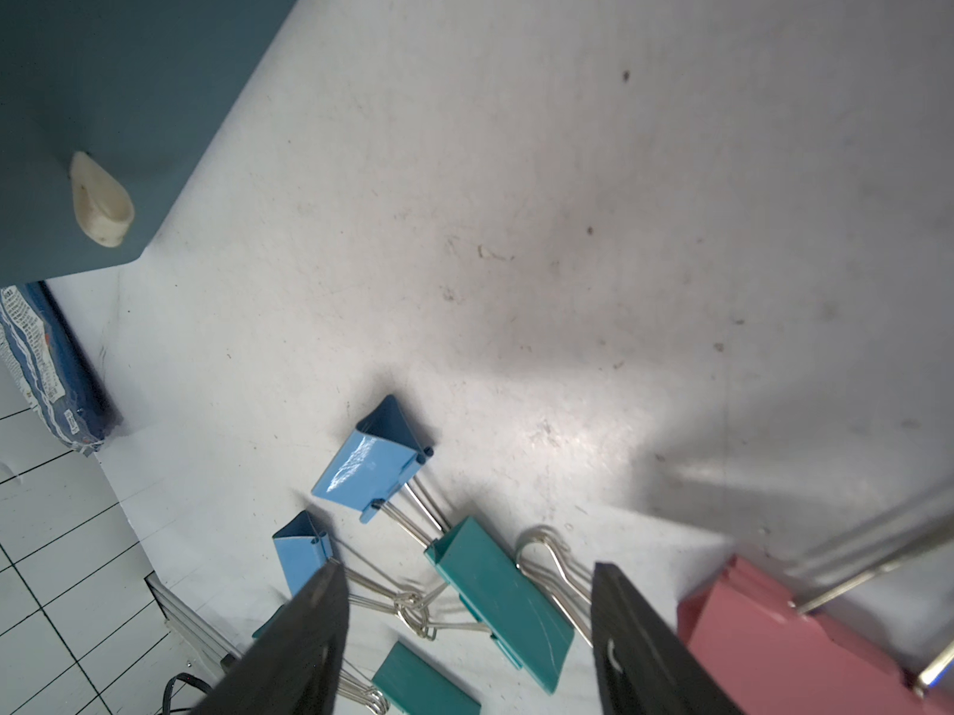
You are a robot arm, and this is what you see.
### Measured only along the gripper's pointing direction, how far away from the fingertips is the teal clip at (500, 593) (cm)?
1.9

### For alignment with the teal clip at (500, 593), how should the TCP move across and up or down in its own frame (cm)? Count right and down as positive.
0.9, 3.0

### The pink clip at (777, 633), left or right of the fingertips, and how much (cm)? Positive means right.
6.6

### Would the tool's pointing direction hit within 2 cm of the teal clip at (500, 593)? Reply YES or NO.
NO

